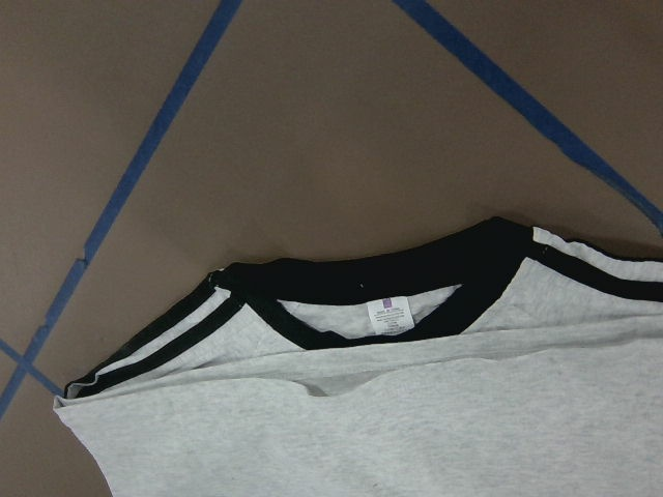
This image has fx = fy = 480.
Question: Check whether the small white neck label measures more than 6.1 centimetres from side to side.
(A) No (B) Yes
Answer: A

